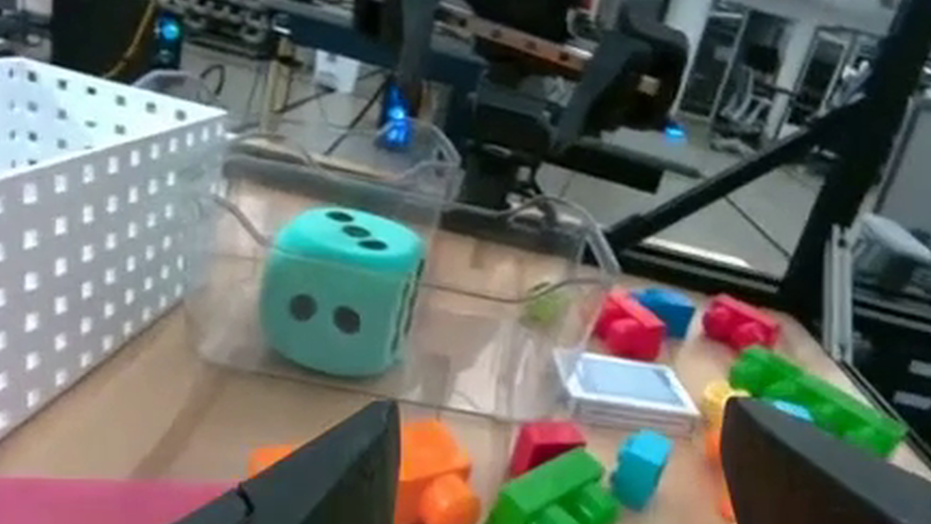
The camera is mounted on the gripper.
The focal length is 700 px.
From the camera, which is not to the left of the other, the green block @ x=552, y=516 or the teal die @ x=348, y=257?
The green block
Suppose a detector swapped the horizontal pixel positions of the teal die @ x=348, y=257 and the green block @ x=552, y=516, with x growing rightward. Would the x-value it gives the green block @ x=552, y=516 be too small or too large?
Too small
